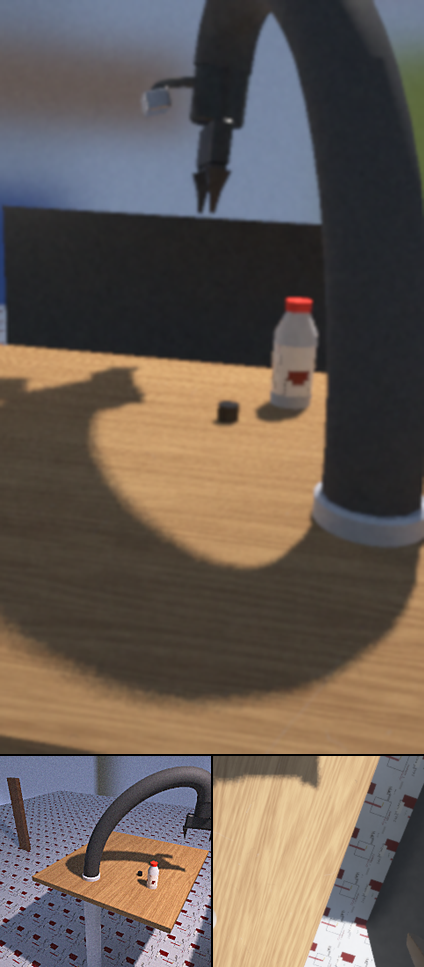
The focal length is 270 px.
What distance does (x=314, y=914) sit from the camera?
36.8 cm

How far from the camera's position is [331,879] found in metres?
0.356

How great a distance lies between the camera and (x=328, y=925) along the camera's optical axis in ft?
3.793

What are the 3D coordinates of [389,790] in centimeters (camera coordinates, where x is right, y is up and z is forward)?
(27.2, 26.9, 102.1)

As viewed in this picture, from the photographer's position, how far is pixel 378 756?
1.050 feet

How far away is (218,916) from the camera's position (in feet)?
1.241

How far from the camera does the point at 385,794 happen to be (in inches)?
40.35

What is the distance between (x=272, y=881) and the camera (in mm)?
362

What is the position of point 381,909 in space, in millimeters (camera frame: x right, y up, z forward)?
(238, -182, 993)

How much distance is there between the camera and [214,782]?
0.339m

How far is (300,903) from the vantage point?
0.366m
